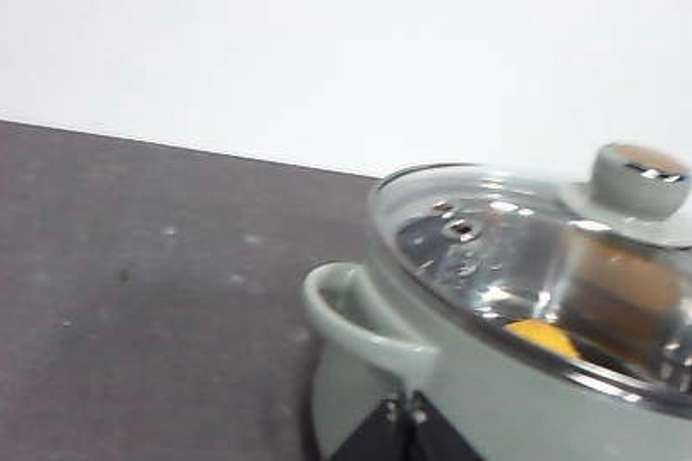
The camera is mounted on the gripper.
Depth of the steamer at pixel x=564, y=396 from the viewer, in mm? Just the number.
Answer: 280
Is the steamer at pixel x=564, y=396 located on the left relative to the gripper in this image?
Answer: No
